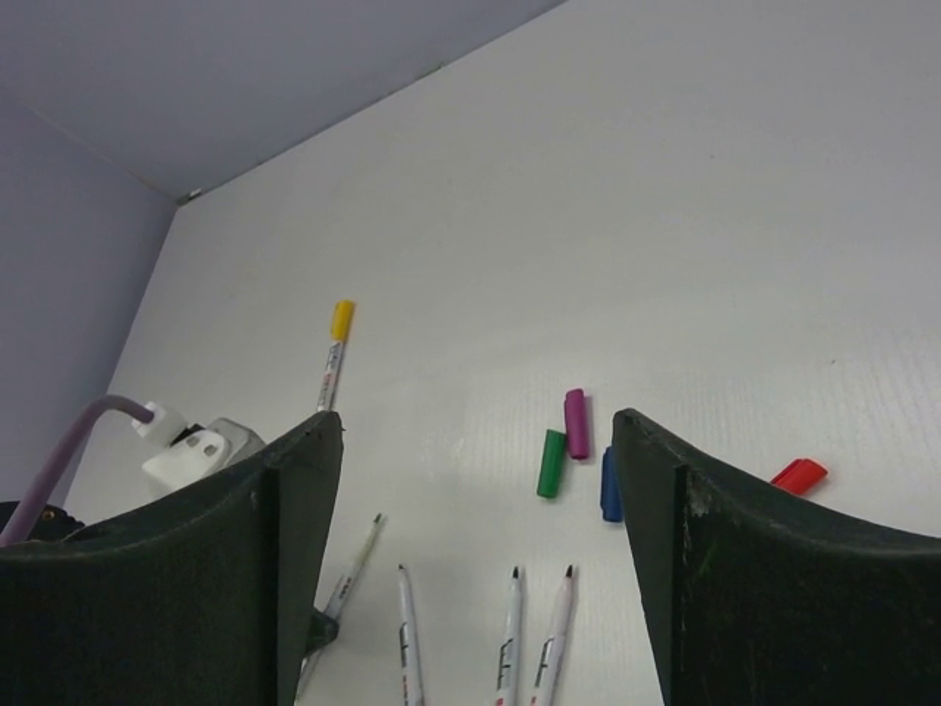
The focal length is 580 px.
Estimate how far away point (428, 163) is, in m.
0.554
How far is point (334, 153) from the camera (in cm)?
66.9
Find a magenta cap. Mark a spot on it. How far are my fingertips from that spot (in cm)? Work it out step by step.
Where the fingertips would meet: pixel (476, 422), depth ≈ 15.0 cm
Magenta cap: pixel (575, 422), depth ≈ 34.4 cm
Ahead = object depth − fingertip depth = 34.4 − 15.0 = 19.4 cm
Right of the fingertips ≈ 5.8 cm
Down from the fingertips ≈ 2.1 cm
Total distance = √(ahead² + right² + down²) = √(19.4² + 5.8² + 2.1²) = 20.4 cm
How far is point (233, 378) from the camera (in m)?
0.592
